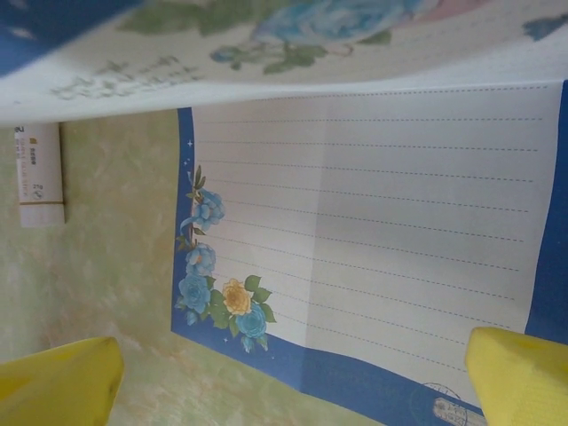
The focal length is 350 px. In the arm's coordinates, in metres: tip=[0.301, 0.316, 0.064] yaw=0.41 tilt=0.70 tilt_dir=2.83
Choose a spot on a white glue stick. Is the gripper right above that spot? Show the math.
White glue stick: at (38, 151)
Spot straight below the gripper: (361, 305)
Gap right in the picture ~ -0.213 m
Gap up in the picture ~ 0.085 m
Picture right, in the arm's axes = (cos(yaw), sin(yaw)) = (cos(0.41), sin(0.41)) = (0.917, 0.399)
Picture up, in the arm's axes = (-sin(yaw), cos(yaw)) = (-0.399, 0.917)
Move = gap right * picture right + gap up * picture up = -0.213 * (0.917, 0.399) + 0.085 * (-0.399, 0.917) = (-0.229, -0.007) m
Target = tip + move = (0.301, 0.316) + (-0.229, -0.007) = (0.072, 0.309) m
Length of the move = sqrt((-0.229)**2 + (-0.007)**2) = 0.229 m
Lined up (within 0.02 m)? 0.229 >= 0.02, so no
